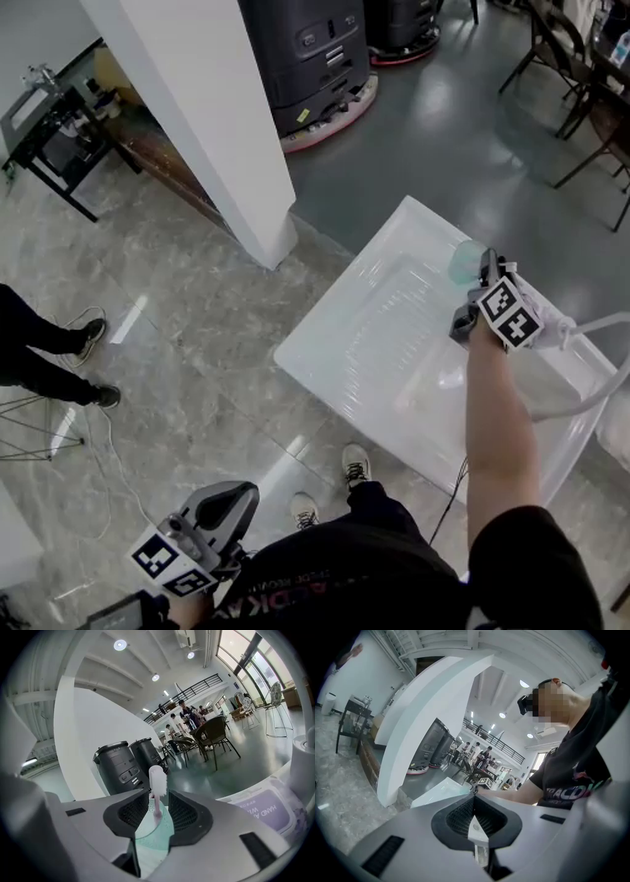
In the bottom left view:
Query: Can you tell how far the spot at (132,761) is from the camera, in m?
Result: 1.10 meters
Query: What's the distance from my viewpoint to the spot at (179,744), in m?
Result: 1.52 meters
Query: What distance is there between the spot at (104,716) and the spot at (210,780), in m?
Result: 2.60 meters
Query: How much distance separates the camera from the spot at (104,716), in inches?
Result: 63 inches
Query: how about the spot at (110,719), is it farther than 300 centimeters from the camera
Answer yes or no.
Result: no
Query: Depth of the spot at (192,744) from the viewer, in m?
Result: 1.33 meters
